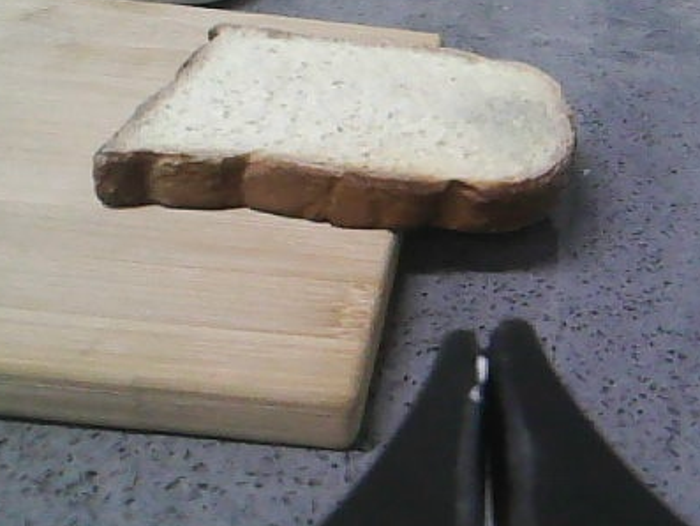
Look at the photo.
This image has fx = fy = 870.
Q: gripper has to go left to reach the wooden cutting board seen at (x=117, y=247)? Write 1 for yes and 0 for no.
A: 1
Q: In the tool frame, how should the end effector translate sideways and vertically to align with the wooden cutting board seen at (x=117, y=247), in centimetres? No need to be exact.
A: 10 cm to the left; 4 cm down
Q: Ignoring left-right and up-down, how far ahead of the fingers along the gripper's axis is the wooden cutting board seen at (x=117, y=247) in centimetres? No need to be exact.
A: 11 cm
